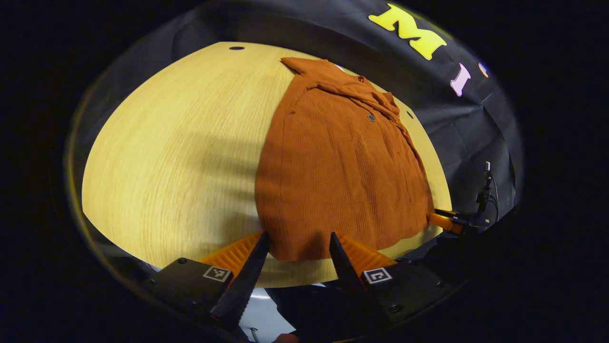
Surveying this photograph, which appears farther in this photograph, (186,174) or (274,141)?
(274,141)

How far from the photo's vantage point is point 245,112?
174mm

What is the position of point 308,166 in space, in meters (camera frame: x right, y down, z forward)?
(0.007, -0.011, 0.173)

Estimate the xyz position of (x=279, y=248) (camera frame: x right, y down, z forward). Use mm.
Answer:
(-23, 80, 130)

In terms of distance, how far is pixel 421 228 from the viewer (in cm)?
22.9

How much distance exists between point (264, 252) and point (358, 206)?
0.126 m

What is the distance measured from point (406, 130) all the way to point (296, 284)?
466 mm

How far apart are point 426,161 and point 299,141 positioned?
1.487 feet

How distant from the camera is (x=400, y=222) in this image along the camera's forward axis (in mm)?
201

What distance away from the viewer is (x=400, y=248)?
7.62 inches

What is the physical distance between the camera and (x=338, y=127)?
8.73 inches

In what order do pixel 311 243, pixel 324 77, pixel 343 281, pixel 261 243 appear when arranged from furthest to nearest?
pixel 324 77 > pixel 311 243 > pixel 261 243 > pixel 343 281

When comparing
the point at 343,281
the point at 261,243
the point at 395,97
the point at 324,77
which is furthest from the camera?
the point at 395,97

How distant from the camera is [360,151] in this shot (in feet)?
0.716

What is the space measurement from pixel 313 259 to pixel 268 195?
0.089 meters

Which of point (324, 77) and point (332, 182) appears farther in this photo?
point (324, 77)

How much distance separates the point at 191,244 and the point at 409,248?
1.093ft

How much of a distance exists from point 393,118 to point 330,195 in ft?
1.147

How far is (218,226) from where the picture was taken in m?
0.115

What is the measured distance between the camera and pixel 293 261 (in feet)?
0.430

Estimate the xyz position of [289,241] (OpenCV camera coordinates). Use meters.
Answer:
(-0.012, 0.074, 0.134)

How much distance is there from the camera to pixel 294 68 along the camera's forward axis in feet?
0.861
